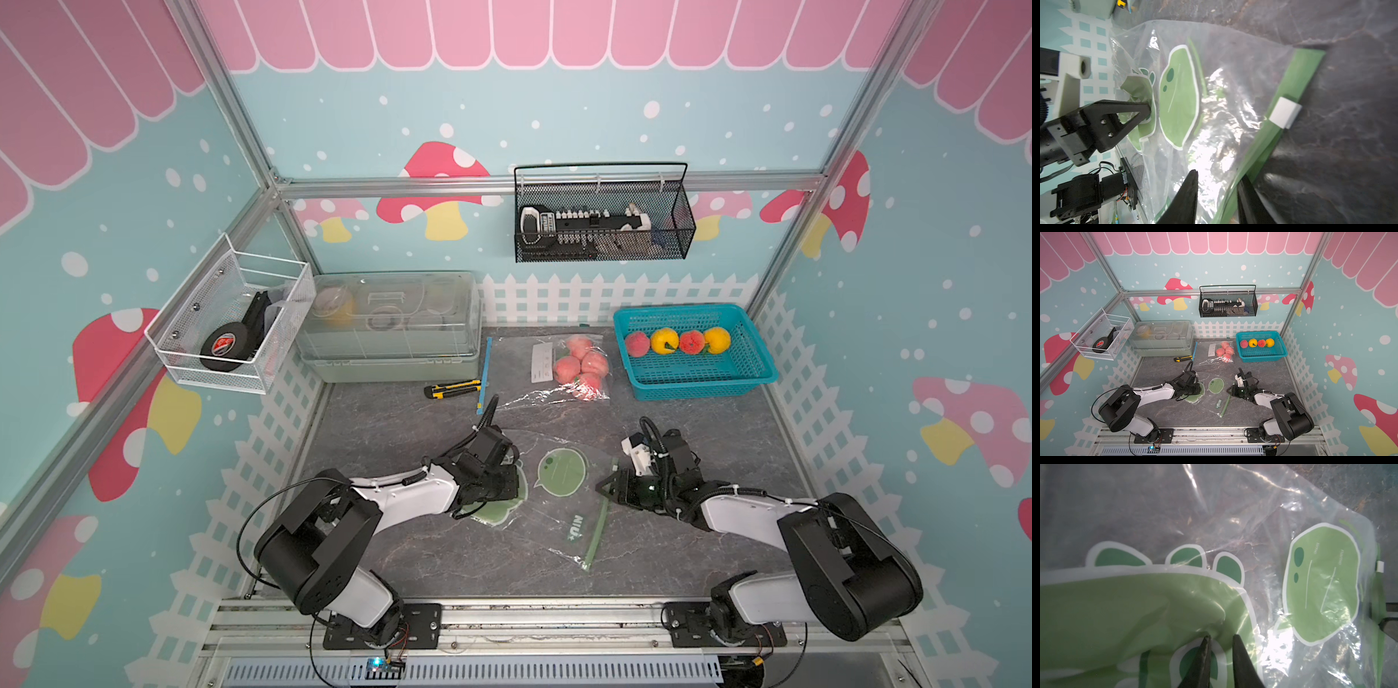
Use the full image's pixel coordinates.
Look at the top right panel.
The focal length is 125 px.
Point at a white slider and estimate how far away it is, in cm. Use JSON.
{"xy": [1285, 112], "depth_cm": 7.6}
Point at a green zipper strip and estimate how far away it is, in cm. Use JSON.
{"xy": [1297, 78], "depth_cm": 7.3}
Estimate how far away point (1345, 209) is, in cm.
6.2
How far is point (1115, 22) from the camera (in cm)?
46.5
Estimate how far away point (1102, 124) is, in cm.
18.7
